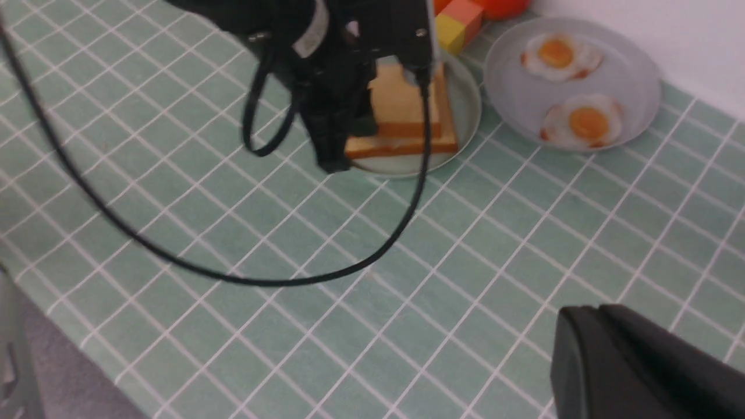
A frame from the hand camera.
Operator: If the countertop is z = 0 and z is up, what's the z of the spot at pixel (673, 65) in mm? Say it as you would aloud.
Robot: twenty-five millimetres
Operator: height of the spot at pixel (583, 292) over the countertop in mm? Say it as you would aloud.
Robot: zero millimetres
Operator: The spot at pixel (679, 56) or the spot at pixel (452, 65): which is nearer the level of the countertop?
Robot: the spot at pixel (452, 65)
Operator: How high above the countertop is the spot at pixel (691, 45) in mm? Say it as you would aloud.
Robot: sixty millimetres
